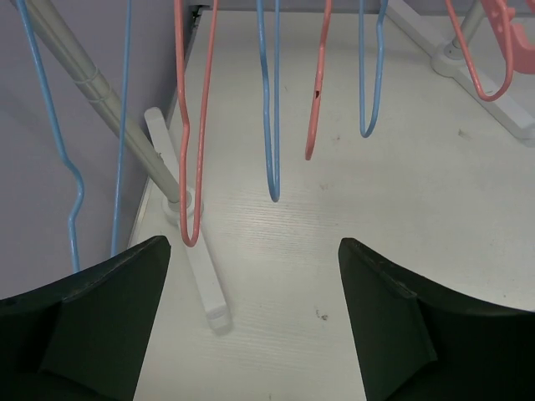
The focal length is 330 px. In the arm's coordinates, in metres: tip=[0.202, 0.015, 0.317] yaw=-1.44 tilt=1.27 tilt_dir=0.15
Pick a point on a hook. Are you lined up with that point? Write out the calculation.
Hook: at (276, 177)
Where the gripper would land if lowered straight down: (280, 306)
Gap right in the picture ~ -0.004 m
Gap up in the picture ~ 0.187 m
Picture right, in the arm's axes = (cos(yaw), sin(yaw)) = (cos(-1.44), sin(-1.44)) = (0.130, -0.991)
Picture up, in the arm's axes = (-sin(yaw), cos(yaw)) = (0.991, 0.130)
Move = gap right * picture right + gap up * picture up = -0.004 * (0.130, -0.991) + 0.187 * (0.991, 0.130) = (0.185, 0.028) m
New position = tip + move = (0.202, 0.015) + (0.185, 0.028) = (0.387, 0.043) m
Distance to move = sqrt(0.185**2 + 0.028**2) = 0.187 m
Lined up (within 0.02 m)? 0.187 >= 0.02, so no
